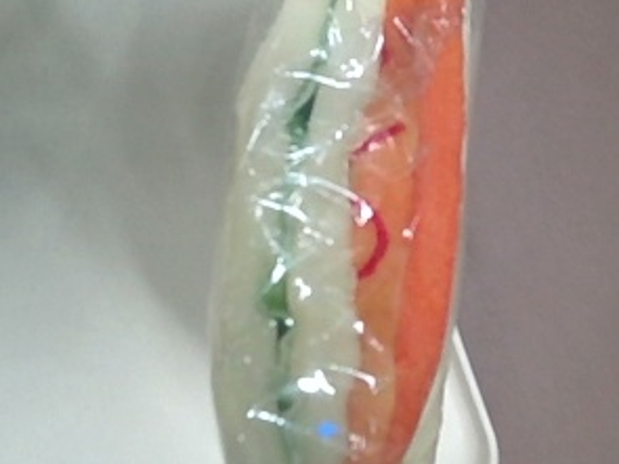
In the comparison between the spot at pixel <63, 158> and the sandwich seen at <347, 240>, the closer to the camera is the sandwich seen at <347, 240>.
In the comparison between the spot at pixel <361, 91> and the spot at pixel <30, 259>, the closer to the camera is the spot at pixel <361, 91>.
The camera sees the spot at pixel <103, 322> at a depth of thirty centimetres.
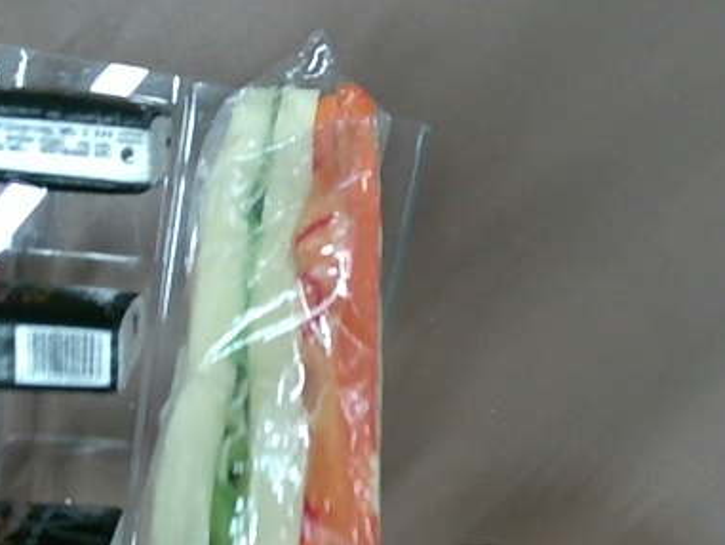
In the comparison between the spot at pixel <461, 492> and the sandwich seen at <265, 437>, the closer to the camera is the sandwich seen at <265, 437>.
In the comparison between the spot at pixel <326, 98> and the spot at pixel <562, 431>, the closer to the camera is the spot at pixel <326, 98>.
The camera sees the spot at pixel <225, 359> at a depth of eighteen centimetres.
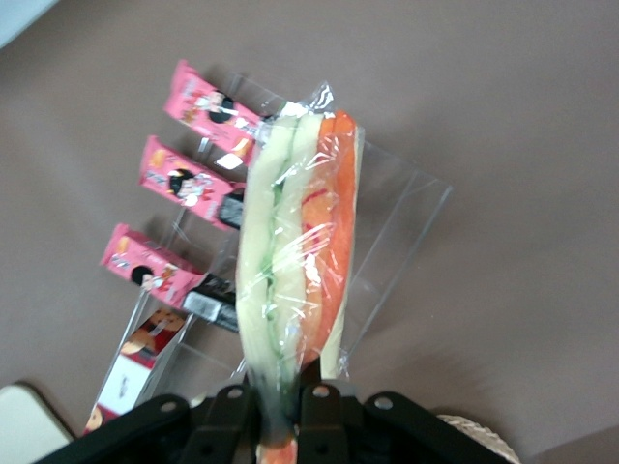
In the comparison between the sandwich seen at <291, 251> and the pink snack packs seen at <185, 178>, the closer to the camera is the sandwich.
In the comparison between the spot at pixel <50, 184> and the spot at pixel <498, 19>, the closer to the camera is the spot at pixel <498, 19>.
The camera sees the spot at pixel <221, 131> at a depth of thirty-eight centimetres.
